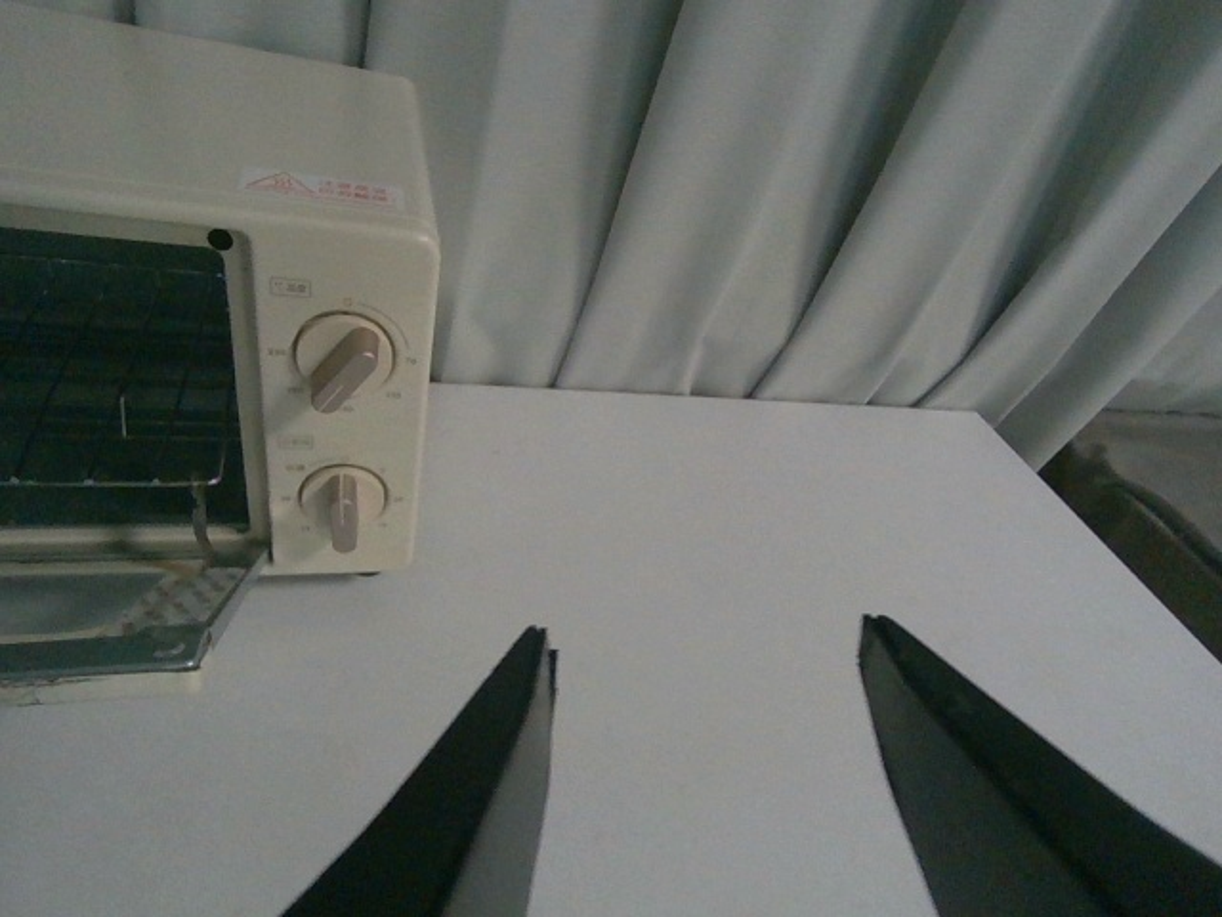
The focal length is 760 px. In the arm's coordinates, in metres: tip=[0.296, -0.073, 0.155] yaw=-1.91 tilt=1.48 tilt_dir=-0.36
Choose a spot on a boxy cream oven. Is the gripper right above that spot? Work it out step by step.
Boxy cream oven: at (218, 237)
Going straight down, the gripper lands: below the image
Error right in the image ≈ -0.134 m
Error up in the image ≈ 0.181 m
Image right, in the arm's axes = (cos(yaw), sin(yaw)) = (cos(-1.91), sin(-1.91)) = (-0.333, -0.943)
Image up, in the arm's axes = (-sin(yaw), cos(yaw)) = (0.943, -0.333)
Move = error right · image right + error up · image up = -0.134 · (-0.333, -0.943) + 0.181 · (0.943, -0.333) = (0.215, 0.066) m
Target = tip + move = (0.296, -0.073) + (0.215, 0.066) = (0.511, -0.007) m
Length of the move = √(0.215² + 0.066²) = 0.225 m
Lined up (within 0.02 m)? 0.225 ≥ 0.02, so no
